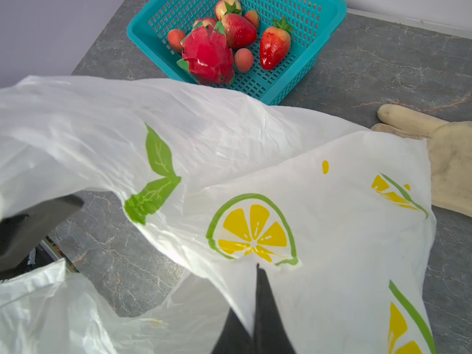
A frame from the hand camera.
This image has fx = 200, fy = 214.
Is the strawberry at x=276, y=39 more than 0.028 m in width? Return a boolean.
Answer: true
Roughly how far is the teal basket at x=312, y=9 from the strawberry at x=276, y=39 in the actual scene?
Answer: 0.074 m
